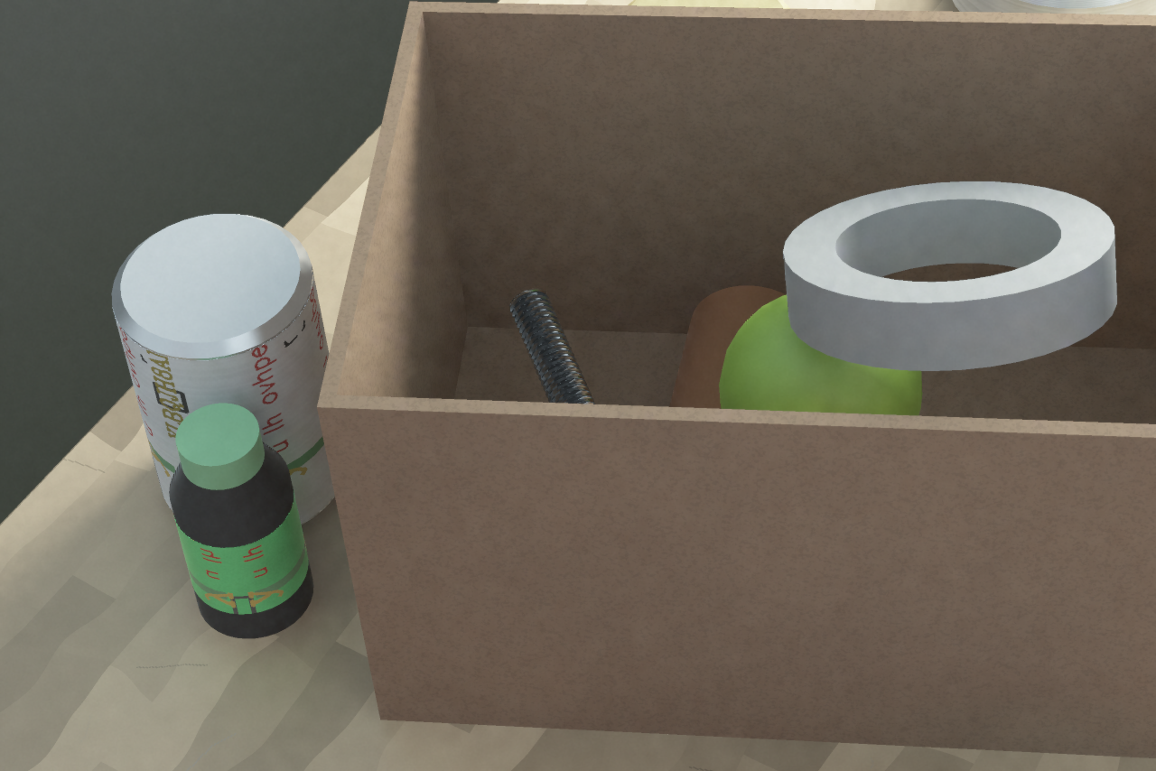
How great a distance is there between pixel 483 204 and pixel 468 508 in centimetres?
20.2

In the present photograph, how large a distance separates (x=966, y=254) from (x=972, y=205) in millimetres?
19

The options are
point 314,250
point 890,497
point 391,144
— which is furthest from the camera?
point 314,250

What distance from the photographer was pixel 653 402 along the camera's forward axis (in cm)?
119.0

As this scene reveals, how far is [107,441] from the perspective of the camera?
47.26 inches

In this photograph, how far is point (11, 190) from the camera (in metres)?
1.631

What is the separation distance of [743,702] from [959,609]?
0.310ft

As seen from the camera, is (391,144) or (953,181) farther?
(953,181)

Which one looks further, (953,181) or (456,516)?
(953,181)

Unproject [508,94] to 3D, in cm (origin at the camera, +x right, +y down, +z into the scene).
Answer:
(-2.6, -10.9, 112.8)

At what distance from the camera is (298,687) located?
1.111 meters

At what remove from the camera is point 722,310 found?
1143 mm

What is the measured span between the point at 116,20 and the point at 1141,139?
723 mm

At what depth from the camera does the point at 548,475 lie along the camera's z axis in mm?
986

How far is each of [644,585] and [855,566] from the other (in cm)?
7.3

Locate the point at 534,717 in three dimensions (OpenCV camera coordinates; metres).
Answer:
(-0.016, 0.119, 1.086)

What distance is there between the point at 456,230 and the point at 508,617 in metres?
0.200

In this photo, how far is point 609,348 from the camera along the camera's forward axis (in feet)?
3.974

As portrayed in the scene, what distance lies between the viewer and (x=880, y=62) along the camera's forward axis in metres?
1.095

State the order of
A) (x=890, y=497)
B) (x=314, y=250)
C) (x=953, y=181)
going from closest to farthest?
1. (x=890, y=497)
2. (x=953, y=181)
3. (x=314, y=250)

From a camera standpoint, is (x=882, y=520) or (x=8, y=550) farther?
(x=8, y=550)

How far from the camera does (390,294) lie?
3.480ft

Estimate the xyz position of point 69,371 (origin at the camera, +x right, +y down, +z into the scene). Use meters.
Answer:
(-0.293, -0.008, 1.742)
